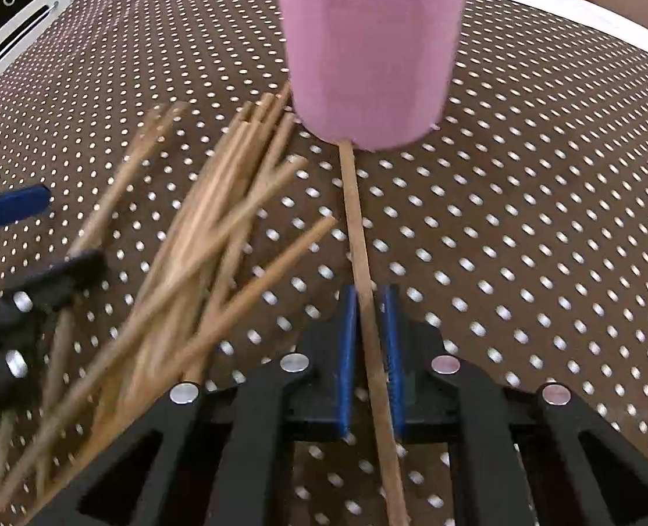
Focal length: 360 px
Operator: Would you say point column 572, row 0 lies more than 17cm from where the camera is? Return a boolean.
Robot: True
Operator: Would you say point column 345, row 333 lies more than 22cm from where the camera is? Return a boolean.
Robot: False
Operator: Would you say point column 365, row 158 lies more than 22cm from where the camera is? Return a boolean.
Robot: False
